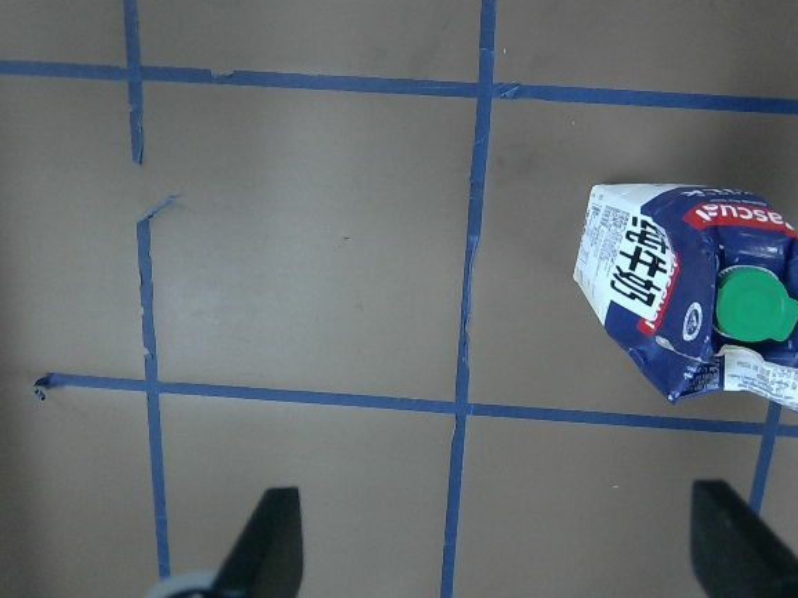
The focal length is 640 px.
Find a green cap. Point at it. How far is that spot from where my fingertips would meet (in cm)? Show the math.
Where the fingertips would meet: pixel (491, 497), depth: about 16.0 cm
Green cap: pixel (755, 311), depth: about 26.9 cm
Ahead = object depth - fingertip depth = 26.9 - 16.0 = 10.9 cm
Right of the fingertips: about 11.9 cm
Down from the fingertips: about -3.9 cm
Distance = sqrt(ahead^2 + right^2 + down^2) = sqrt(10.9^2 + 11.9^2 + (-3.9)^2) = 16.6 cm
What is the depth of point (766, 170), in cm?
43.8
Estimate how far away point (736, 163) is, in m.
0.44
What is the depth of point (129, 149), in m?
0.46
